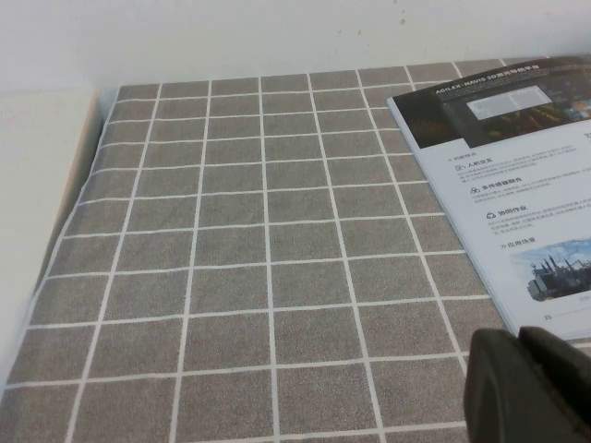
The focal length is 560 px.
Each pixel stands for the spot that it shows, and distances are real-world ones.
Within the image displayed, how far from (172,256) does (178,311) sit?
49mm

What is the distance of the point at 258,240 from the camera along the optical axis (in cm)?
37.5

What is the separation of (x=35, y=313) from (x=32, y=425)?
7.5 cm

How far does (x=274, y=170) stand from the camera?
43.9cm

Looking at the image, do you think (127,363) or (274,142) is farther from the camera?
(274,142)

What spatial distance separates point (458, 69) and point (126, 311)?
0.41m

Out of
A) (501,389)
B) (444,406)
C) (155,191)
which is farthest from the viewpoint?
(155,191)

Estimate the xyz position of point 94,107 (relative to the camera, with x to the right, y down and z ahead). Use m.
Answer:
(-0.186, -0.120, 0.531)

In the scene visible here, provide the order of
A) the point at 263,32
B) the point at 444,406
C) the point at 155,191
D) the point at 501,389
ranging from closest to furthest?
the point at 501,389 → the point at 444,406 → the point at 155,191 → the point at 263,32

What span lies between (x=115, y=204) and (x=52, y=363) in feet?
0.46

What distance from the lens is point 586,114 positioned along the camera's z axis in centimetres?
46.8

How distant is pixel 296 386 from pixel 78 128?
12.80 inches

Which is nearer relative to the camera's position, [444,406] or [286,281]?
[444,406]

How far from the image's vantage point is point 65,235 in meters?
0.38

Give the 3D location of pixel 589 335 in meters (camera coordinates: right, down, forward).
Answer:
(0.163, 0.056, 0.310)

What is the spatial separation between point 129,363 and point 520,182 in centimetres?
29.8

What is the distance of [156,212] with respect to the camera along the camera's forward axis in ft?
1.31

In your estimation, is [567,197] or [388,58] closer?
[567,197]

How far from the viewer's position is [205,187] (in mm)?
422

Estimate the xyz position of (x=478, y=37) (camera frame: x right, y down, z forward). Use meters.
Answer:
(0.189, -0.200, 0.574)

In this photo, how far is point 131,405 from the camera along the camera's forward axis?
0.922 feet

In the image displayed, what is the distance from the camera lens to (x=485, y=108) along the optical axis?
19.31 inches

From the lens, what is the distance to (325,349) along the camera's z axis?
0.30 m
